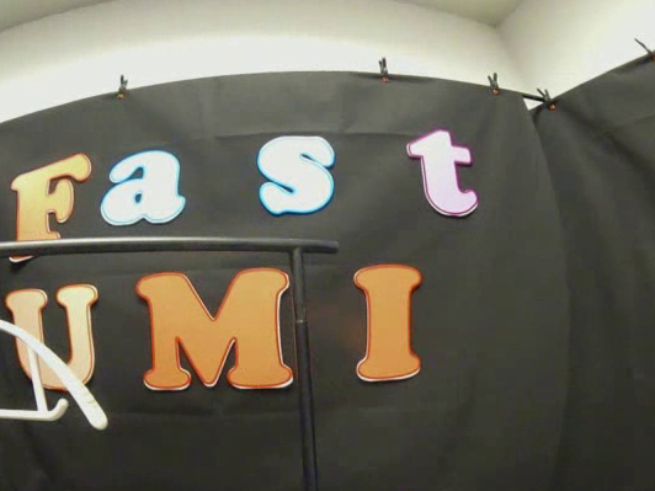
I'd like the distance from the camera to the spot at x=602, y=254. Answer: 41.9 inches.
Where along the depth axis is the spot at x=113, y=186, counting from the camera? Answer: 40.4 inches.
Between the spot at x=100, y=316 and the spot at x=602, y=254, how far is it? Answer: 60.4 inches.
